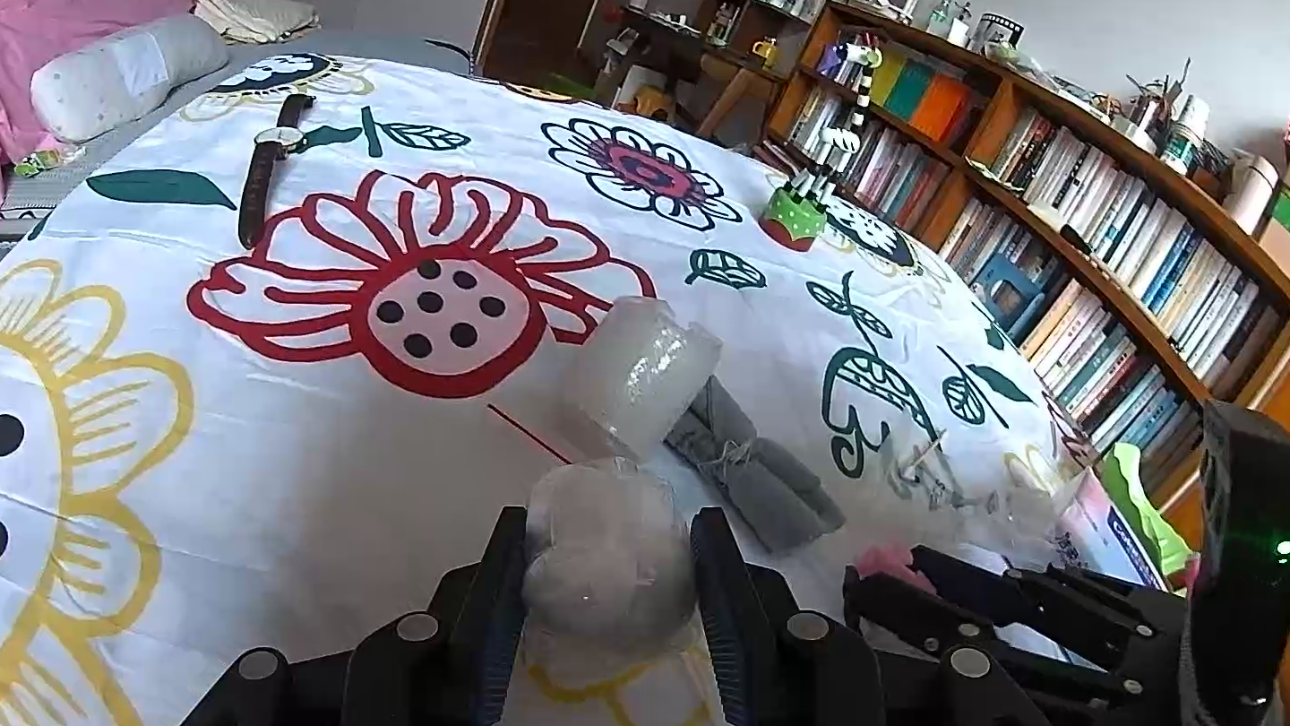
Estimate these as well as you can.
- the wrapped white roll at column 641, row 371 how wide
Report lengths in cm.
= 3.7
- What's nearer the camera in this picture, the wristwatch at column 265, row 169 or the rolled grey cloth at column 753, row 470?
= rolled grey cloth
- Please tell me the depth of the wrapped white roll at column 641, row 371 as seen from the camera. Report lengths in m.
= 0.163
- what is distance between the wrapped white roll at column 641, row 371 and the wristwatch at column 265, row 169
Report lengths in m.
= 0.203
